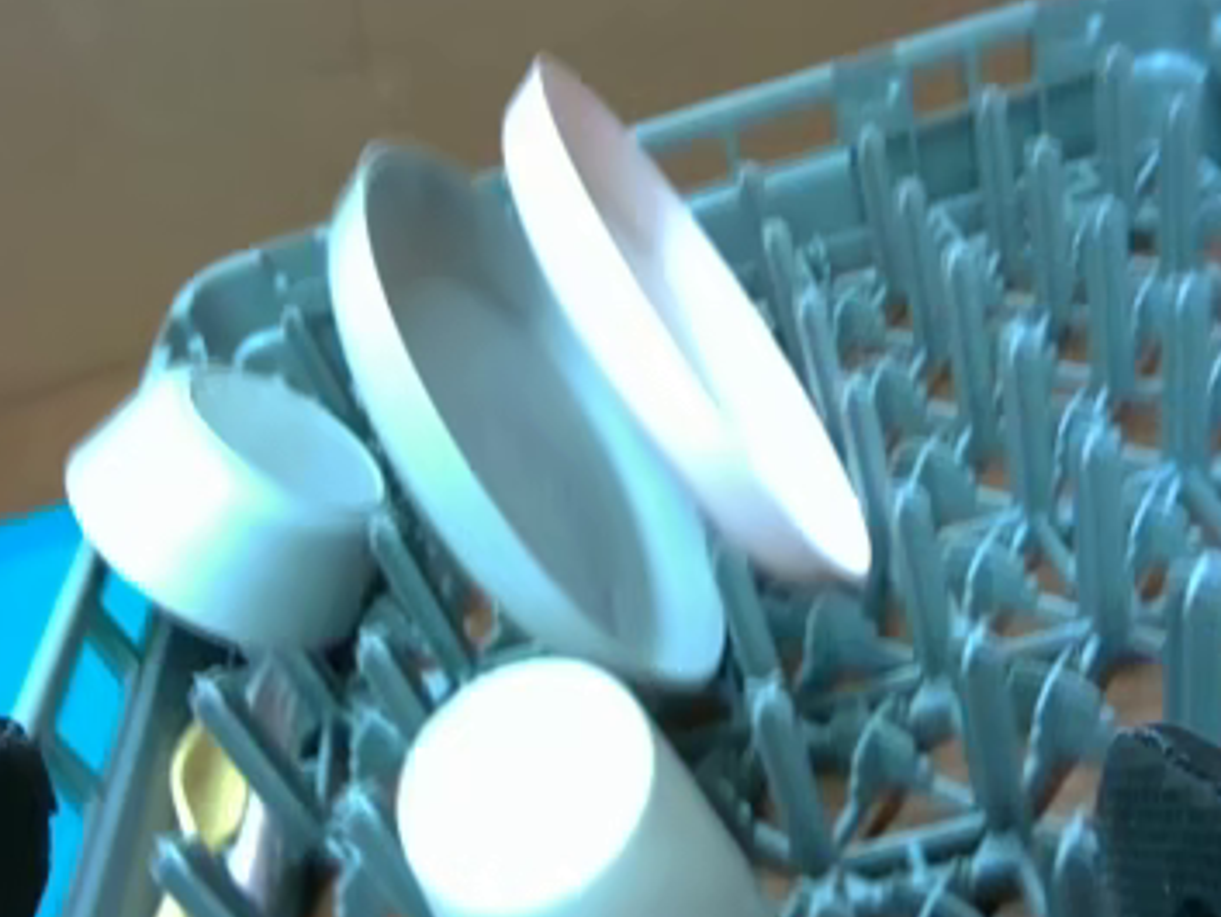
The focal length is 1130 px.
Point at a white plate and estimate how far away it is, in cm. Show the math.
Position in the image: (524, 513)
Edge pixels: (350, 185), (668, 684)
Size in pixels = √((668 − 350)² + (684 − 185)²) = 592 px
Actual size ≈ 15.3 cm
Depth = focal length × actual size / size in pixels = 1130 × 15.3 / 592 = 29.2 cm
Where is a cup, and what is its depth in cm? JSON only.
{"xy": [568, 846], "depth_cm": 21.5}
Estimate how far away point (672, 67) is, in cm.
61.2
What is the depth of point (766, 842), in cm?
32.0
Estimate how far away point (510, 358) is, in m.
0.359
